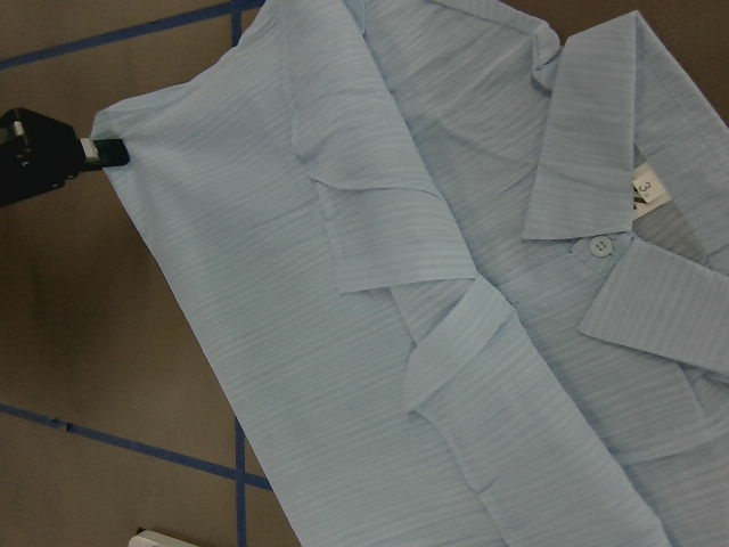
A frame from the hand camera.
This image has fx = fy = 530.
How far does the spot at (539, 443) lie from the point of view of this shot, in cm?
30.1
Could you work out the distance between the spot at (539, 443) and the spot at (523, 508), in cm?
4.2
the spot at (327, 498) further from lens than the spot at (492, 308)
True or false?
True.
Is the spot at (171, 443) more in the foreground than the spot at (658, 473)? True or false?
False.
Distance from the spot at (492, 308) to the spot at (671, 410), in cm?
11.4
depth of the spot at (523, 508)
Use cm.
30.9
